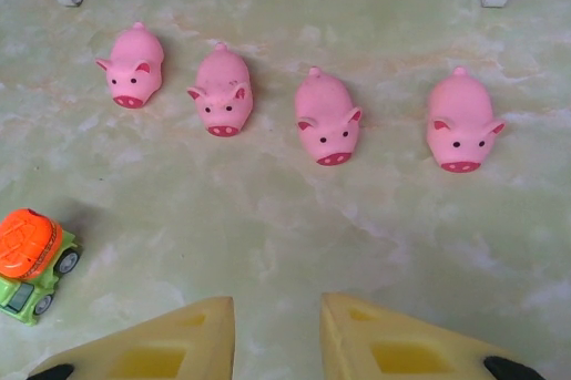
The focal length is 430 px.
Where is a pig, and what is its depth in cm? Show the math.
Position in the image: (134, 68)
Edges: (111, 90), (159, 42)
Size in the image = √((159 - 111)² + (90 - 42)²) = 68 px
Physical size ≈ 4.0 cm
Distance = focal length × physical size / size in the image = 430 × 4.0 / 68 = 25.3 cm
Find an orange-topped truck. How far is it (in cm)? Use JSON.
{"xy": [30, 250], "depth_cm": 19.1}
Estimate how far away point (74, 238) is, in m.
0.23
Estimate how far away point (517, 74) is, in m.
0.23
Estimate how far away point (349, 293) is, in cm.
19.6
